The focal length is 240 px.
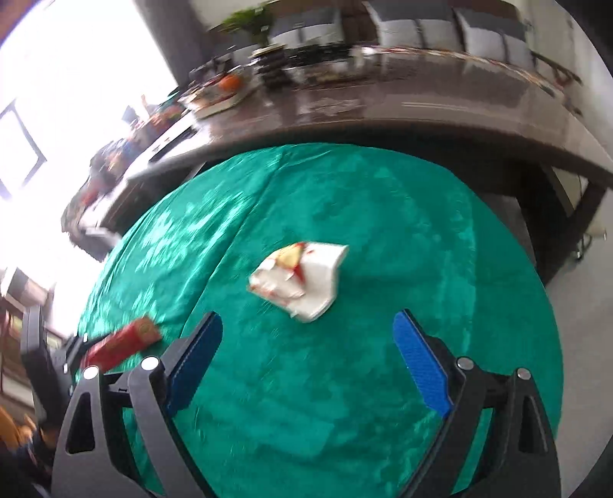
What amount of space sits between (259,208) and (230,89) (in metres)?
0.479

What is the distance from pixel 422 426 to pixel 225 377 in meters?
0.159

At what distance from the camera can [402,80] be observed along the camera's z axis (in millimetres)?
380

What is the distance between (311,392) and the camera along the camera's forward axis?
0.151m

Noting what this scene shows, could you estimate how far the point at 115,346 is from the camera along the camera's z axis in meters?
0.178

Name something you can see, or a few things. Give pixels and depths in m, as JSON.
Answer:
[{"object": "red wrapper", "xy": [123, 343], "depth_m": 0.184}]

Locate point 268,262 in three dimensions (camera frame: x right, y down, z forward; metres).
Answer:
(-0.032, 0.007, 0.202)

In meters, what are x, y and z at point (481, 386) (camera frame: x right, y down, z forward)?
(0.057, 0.043, 0.052)

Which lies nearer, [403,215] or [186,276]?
[403,215]

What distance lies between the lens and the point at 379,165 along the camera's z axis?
270mm

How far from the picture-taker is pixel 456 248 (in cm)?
18.2

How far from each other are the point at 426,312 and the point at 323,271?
0.088 metres

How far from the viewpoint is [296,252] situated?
195 mm

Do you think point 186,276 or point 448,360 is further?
point 186,276

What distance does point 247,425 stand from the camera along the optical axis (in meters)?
0.144

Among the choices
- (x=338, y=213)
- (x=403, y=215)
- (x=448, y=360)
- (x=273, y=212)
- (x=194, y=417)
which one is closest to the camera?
(x=448, y=360)

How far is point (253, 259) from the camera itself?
0.238m

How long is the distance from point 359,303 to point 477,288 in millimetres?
103
